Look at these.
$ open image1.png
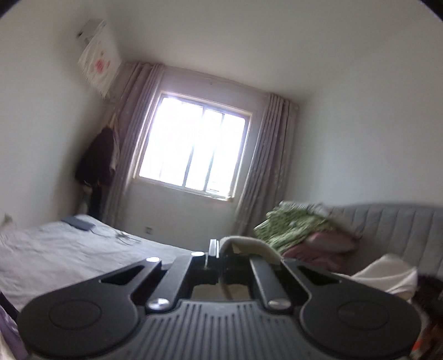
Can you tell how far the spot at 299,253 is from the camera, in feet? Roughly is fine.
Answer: 4
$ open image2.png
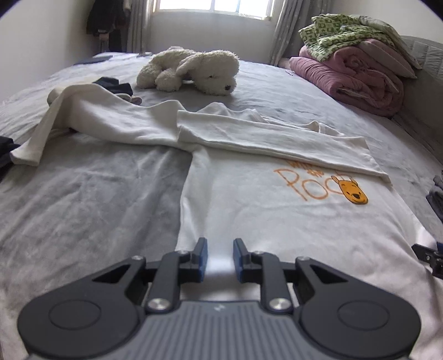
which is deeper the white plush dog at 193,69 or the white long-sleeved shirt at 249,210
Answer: white plush dog
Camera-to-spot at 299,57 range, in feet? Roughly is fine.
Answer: 3
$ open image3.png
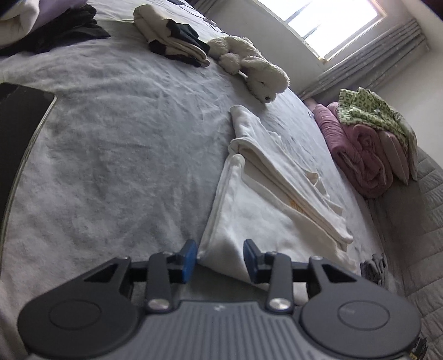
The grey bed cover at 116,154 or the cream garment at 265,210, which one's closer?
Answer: grey bed cover
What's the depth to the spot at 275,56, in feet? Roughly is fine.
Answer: 6
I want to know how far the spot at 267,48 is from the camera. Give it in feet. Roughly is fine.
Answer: 6
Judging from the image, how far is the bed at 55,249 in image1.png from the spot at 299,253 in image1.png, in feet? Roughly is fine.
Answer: 4
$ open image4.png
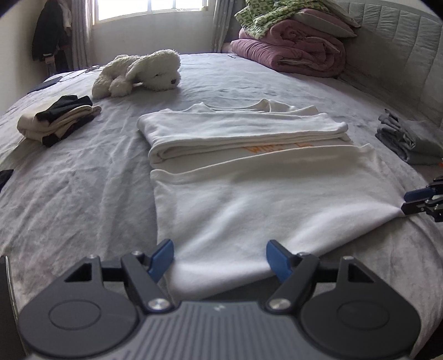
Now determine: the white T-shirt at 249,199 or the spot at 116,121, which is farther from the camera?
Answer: spot at 116,121
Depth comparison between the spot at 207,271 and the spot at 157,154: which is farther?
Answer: spot at 157,154
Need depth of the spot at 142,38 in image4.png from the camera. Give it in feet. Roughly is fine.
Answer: 6
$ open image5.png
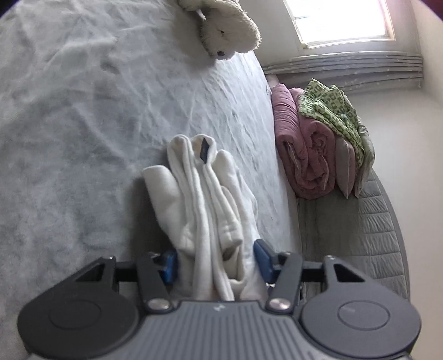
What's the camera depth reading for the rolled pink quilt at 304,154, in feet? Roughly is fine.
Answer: 3
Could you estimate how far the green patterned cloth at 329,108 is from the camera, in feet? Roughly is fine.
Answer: 3
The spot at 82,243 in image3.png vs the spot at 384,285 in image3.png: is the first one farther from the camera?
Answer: no
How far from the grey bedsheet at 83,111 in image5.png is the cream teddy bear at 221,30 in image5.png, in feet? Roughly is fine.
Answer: 1
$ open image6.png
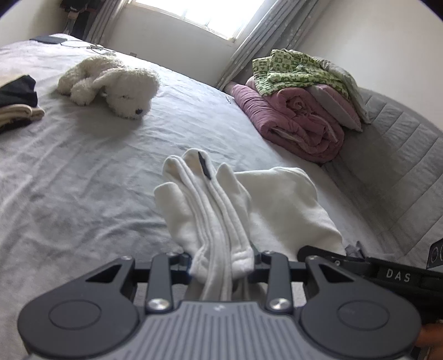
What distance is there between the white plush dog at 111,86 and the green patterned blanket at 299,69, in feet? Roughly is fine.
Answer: 3
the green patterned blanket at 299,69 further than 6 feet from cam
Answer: no
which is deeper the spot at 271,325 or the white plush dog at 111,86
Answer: white plush dog at 111,86
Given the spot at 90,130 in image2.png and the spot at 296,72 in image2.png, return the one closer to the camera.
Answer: spot at 90,130 in image2.png
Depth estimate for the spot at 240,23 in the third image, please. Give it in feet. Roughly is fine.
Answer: 6
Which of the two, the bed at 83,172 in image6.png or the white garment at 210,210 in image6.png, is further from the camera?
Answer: bed
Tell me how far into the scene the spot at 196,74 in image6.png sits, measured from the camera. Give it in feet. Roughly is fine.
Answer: 7
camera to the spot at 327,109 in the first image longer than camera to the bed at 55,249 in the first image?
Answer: yes
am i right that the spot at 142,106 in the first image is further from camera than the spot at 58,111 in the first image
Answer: yes
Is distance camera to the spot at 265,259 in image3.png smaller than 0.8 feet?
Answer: yes
